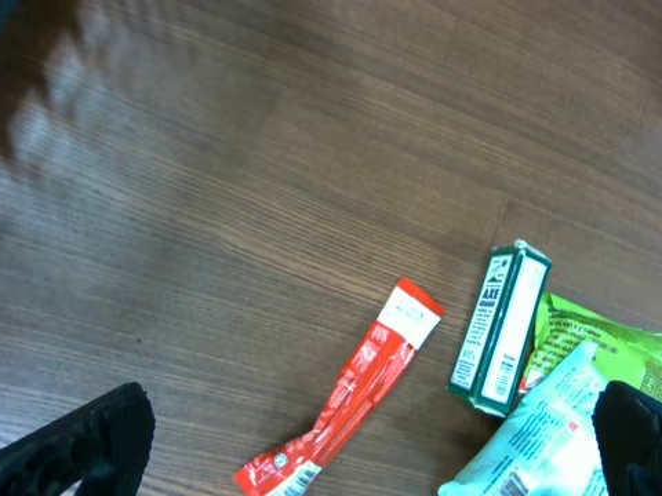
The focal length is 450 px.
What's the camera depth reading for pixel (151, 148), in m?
0.259
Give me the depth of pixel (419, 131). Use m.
0.287
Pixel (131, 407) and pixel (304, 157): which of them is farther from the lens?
pixel (304, 157)
